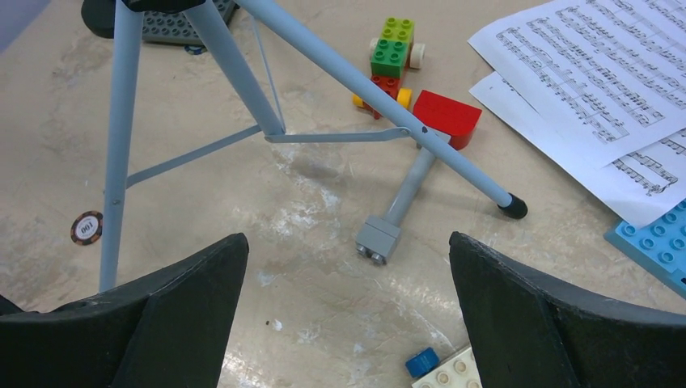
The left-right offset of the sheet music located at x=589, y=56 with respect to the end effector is 25.8 cm right.
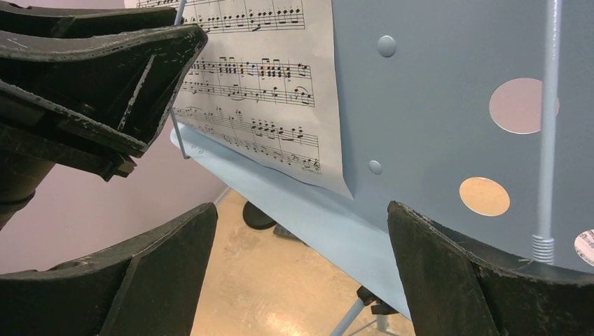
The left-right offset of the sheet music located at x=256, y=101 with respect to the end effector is 2.7 cm left.
